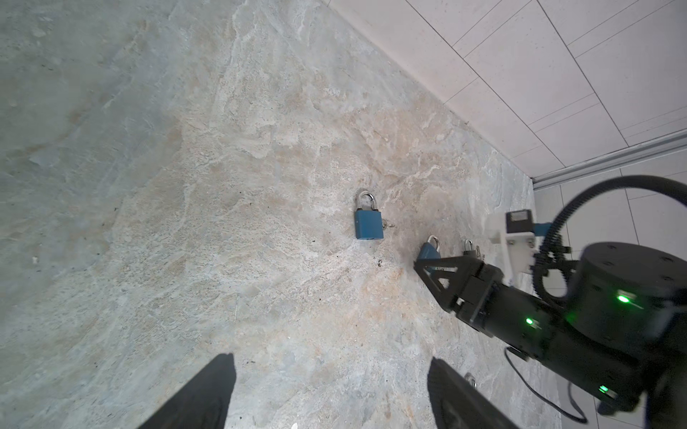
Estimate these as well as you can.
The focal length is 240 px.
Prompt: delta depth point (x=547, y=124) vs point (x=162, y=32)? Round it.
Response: 33 centimetres

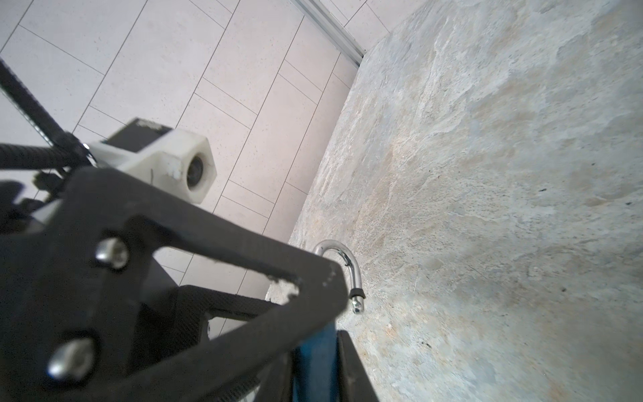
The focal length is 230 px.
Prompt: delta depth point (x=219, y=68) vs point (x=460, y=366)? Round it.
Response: 32 centimetres

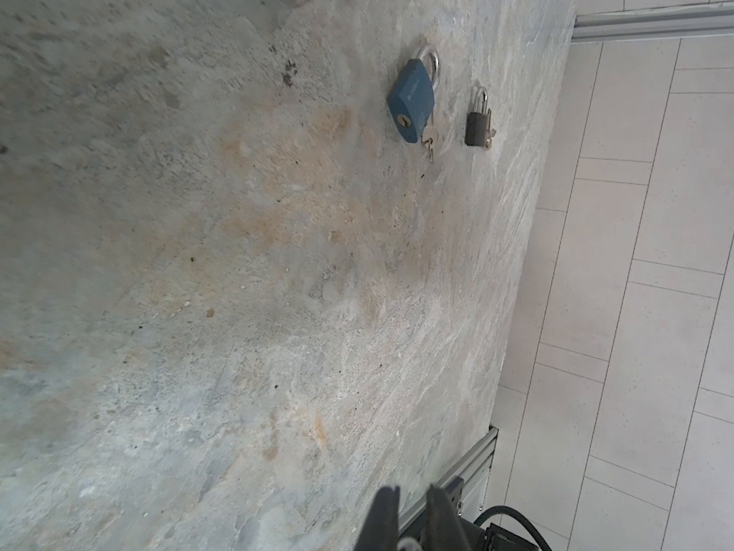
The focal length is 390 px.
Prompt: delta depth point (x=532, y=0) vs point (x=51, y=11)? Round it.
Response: 34 centimetres

